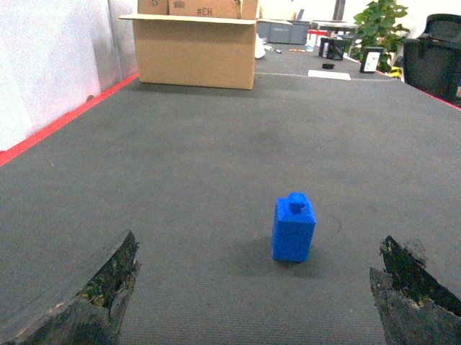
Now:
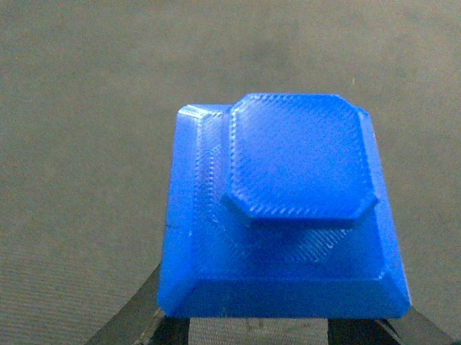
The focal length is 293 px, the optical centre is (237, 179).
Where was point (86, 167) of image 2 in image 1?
[183, 195]
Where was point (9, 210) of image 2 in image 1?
[152, 214]
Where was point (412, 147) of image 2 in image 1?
[356, 177]
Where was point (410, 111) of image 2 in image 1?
[353, 161]
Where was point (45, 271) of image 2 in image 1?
[182, 234]
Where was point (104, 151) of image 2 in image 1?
[190, 188]
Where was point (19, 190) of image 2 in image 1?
[153, 206]
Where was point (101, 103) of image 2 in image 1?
[179, 167]
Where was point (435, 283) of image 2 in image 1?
[372, 228]
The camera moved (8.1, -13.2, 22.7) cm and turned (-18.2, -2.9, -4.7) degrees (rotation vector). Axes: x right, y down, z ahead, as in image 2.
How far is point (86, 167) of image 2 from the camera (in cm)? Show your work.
In image 1: (183, 195)
Lens distortion: small
With the camera's turn undone = (183, 195) rotated by (18.2, 2.9, 4.7) degrees = (199, 96)
Shift in x = 199 - 86 = 113 px
Pixels from centre = 199 - 237 = -38 px
Depth = (focal length × move right - pixels from centre × move ahead) / shift = (293 × 8.1 - (-38) × 22.7) / 113 = (2373.3 - (-862.6)) / 113 = 3235.9 / 113 = 28.6 cm
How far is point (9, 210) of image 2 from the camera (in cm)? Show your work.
In image 1: (152, 214)
Lens distortion: small
With the camera's turn undone = (152, 214) rotated by (18.2, 2.9, 4.7) degrees = (168, 114)
Shift in x = 168 - 9 = 159 px
Pixels from centre = 168 - 237 = -69 px
Depth = (focal length × move right - pixels from centre × move ahead) / shift = (293 × 8.1 - (-69) × 22.7) / 159 = (2373.3 - (-1566.3)) / 159 = 3939.6 / 159 = 24.8 cm
